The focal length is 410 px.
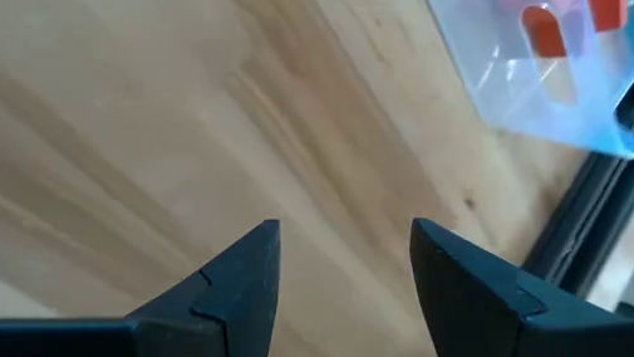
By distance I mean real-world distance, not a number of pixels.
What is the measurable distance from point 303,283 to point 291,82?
100 mm

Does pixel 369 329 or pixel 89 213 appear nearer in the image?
pixel 89 213

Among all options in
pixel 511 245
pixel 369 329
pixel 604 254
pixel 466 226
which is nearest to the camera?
pixel 369 329

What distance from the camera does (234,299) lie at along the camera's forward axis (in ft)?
0.212

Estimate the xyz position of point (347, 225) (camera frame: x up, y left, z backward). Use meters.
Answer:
(-0.025, -0.016, -0.218)

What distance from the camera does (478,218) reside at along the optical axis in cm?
28.0

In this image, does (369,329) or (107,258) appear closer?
(107,258)

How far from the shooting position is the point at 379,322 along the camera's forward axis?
244 mm

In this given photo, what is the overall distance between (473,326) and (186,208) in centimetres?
12.7

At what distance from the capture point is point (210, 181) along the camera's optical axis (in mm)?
173

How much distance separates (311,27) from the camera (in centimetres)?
18.7

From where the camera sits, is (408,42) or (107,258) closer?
(107,258)

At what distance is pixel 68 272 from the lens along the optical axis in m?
0.149

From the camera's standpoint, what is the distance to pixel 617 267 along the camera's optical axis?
41.4 centimetres

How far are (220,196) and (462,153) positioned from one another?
6.29 inches

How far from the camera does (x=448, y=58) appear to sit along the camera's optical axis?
23.9 centimetres

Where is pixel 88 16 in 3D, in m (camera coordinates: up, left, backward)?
(0.057, 0.080, -0.139)

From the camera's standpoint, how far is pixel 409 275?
252mm

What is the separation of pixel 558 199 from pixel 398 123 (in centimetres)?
19.2

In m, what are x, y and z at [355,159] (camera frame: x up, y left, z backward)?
(0.010, -0.020, -0.214)

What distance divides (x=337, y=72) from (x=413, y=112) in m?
0.057

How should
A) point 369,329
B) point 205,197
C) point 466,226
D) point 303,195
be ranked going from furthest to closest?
1. point 466,226
2. point 369,329
3. point 303,195
4. point 205,197

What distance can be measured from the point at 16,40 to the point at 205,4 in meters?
0.066
